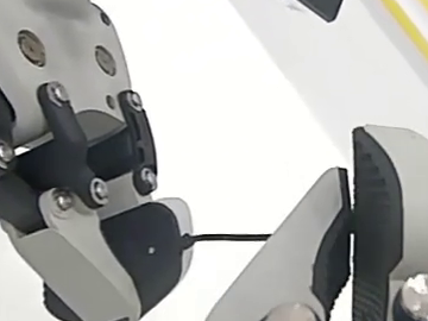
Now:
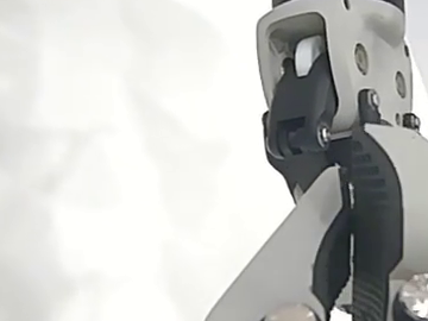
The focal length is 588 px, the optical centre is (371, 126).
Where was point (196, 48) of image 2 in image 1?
out of view
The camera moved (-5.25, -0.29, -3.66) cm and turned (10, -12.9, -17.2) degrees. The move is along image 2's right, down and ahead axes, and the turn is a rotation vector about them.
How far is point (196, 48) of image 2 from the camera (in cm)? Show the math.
Match in image 1: out of view, so can't triangulate
Estimated depth ≈ 47.1 cm
